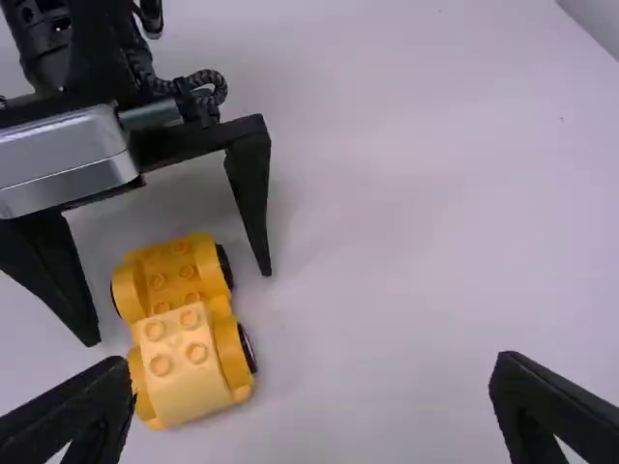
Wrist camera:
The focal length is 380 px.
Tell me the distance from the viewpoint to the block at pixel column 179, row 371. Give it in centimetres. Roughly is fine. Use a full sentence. As far as I can tell, the block at pixel column 179, row 371 is 17 cm from the camera.
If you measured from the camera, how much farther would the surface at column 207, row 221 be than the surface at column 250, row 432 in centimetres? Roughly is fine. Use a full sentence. The camera's distance to the surface at column 207, row 221 is greater than its distance to the surface at column 250, row 432 by 5 cm.
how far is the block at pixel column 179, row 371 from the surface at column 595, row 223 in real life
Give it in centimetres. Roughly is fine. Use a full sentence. The distance from the surface at column 595, row 223 to the block at pixel column 179, row 371 is 27 cm.
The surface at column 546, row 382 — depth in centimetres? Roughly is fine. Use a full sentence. The depth of the surface at column 546, row 382 is 7 cm.
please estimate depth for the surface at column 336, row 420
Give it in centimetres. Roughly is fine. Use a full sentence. The surface at column 336, row 420 sits 19 cm from the camera.
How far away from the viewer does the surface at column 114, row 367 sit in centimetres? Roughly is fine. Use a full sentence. The surface at column 114, row 367 lies at roughly 9 cm from the camera.
